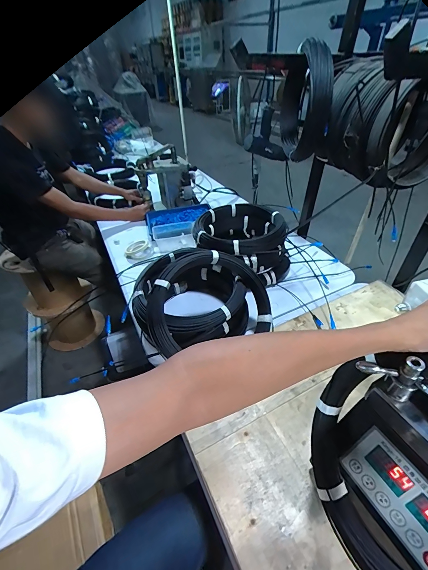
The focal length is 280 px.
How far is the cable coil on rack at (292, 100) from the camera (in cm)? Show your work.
Opposite edges: (317, 38), (296, 162)
Real size: about 38.9 cm
Size in the image = sqrt((317 - 296)^2 + (162 - 38)^2) = 126 px
Depth = focal length * real size / size in the image = 280 * 38.9 / 126 = 86.4 cm
